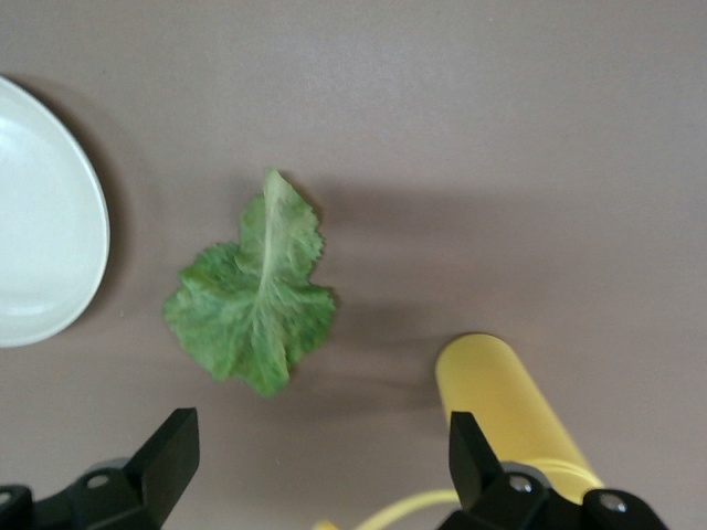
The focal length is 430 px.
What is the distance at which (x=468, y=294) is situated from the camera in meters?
0.322

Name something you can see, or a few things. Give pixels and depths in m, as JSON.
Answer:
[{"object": "yellow squeeze bottle", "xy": [514, 414], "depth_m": 0.216}]

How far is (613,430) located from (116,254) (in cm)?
42.2

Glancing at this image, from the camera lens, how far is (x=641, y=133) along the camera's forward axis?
0.286 meters

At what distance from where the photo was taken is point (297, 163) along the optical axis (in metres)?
0.300

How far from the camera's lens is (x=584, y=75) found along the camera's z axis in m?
0.278

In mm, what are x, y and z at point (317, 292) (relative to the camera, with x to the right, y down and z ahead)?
(-28, 19, 314)

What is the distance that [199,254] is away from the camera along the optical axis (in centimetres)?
32.0

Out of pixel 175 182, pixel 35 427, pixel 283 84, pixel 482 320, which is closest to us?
pixel 283 84

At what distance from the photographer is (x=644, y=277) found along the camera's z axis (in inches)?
12.37

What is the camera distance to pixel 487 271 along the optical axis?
1.038 feet

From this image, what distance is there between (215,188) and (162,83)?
0.077 m

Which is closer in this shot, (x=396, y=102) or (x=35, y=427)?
(x=396, y=102)

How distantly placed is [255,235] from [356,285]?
3.25 inches

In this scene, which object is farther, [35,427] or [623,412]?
[35,427]

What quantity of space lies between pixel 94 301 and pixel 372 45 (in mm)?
283

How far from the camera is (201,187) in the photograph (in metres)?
0.307

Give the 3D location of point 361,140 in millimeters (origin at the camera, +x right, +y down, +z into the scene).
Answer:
(4, -87, 294)
